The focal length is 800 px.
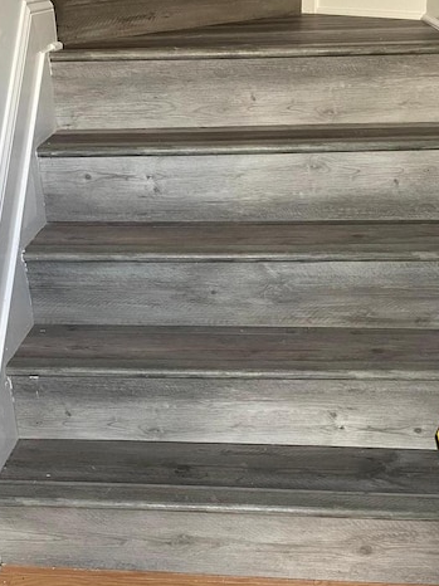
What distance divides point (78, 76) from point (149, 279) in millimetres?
615

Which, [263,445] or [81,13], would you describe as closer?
[263,445]

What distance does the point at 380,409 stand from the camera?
5.46 feet

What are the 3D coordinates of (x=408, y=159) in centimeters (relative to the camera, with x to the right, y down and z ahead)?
(43, -30, 188)

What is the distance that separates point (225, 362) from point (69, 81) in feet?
2.93

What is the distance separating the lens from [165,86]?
6.81 ft

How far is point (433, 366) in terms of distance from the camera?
1.63 metres

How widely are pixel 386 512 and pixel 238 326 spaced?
0.55m

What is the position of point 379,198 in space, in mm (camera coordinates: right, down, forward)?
(377, -222, 1923)

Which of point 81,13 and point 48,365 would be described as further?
point 81,13

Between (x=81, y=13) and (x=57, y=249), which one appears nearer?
(x=57, y=249)

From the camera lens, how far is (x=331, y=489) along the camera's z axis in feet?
5.11

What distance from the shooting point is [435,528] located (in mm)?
1536

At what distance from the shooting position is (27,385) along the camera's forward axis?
170 cm

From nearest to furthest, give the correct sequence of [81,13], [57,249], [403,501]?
[403,501], [57,249], [81,13]

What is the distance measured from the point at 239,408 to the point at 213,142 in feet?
2.10

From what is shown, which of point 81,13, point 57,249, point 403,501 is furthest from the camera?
point 81,13

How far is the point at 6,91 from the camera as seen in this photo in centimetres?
178

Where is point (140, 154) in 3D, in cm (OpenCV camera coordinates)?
(-19, -33, 191)

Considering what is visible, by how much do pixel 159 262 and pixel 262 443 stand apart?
463mm

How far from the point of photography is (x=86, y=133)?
81.4 inches

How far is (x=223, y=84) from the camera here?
6.80 feet

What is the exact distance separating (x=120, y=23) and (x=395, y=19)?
0.84 metres
